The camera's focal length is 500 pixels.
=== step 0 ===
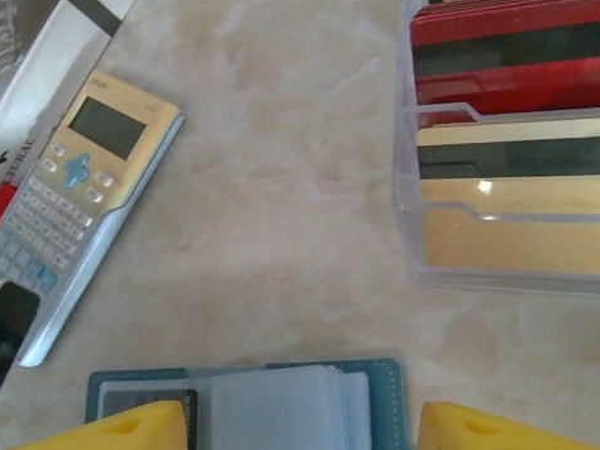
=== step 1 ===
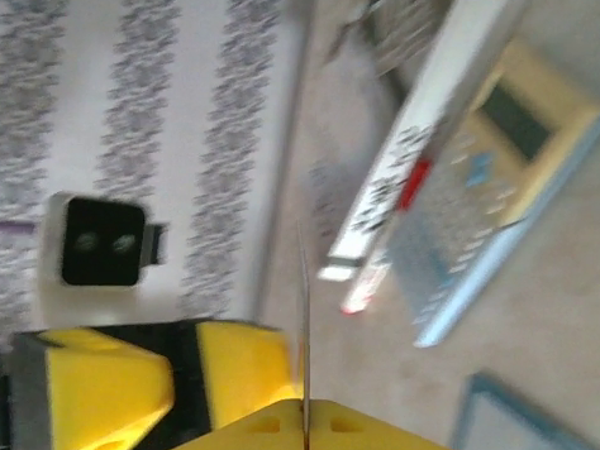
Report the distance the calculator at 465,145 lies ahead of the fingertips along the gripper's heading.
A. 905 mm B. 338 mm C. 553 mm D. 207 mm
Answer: D.
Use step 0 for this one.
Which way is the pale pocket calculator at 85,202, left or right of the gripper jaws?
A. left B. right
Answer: A.
